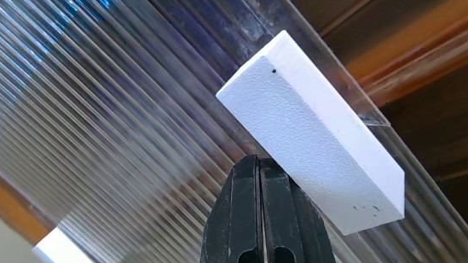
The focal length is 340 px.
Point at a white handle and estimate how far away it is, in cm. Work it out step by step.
Pixel: (312, 132)
Opposite edges: (248, 60), (390, 221)
Size in pixels = sqrt((390 - 248)^2 + (221 - 60)^2) = 215 px
Actual size: about 5.7 cm
Depth = focal length * actual size / size in pixels = 340 * 5.7 / 215 = 9.0 cm
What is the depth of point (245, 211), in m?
0.084
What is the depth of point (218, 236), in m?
0.078
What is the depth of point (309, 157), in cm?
8.7
